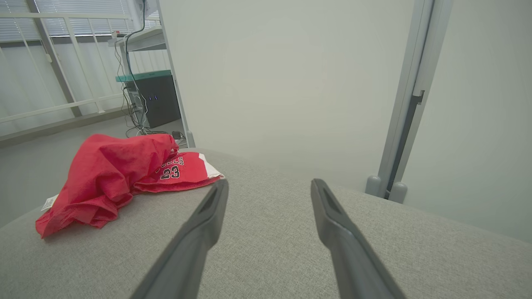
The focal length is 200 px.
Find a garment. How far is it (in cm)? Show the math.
Position in the image: (121, 167)
Edges: (102, 134), (129, 202)
Apparent size = √((129 - 102)² + (202 - 134)²) = 73 px
Actual size ≈ 12.3 cm
Distance from the camera = focal length × actual size / apparent size = 200 × 12.3 / 73 = 33.7 cm
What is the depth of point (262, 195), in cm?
36.9
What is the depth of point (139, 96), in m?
1.976
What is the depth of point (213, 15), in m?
0.755
